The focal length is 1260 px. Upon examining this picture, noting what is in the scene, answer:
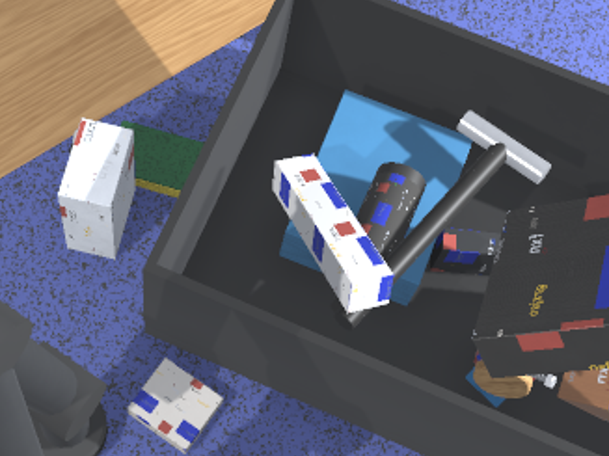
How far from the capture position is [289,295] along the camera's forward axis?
149.6 centimetres

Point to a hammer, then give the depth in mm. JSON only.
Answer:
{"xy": [459, 196], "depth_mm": 1400}

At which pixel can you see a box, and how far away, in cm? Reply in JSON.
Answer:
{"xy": [332, 233], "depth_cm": 132.6}

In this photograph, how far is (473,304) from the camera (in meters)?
1.518

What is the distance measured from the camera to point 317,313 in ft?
4.894

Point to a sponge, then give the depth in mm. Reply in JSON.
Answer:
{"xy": [162, 159], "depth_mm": 1512}

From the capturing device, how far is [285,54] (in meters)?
1.575

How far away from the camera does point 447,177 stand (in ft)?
4.884

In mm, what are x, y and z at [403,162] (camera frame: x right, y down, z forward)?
(115, -76, 1490)

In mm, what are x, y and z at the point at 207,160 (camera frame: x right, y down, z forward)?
(-101, -70, 1315)

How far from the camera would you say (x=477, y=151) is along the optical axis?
159.3 centimetres

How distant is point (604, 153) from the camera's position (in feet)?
4.915

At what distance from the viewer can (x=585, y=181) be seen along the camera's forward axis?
157.0 centimetres
